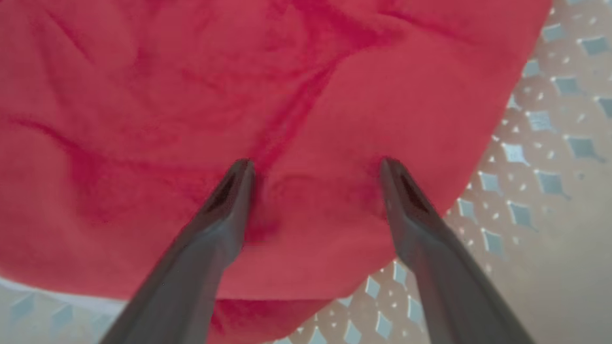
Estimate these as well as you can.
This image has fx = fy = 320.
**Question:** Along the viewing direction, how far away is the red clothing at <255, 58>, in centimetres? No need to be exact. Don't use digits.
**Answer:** Twelve centimetres

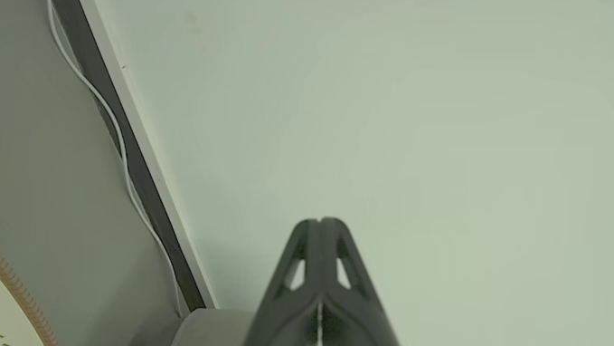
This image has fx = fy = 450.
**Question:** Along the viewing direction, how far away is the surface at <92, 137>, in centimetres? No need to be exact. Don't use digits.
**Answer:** Sixty-nine centimetres

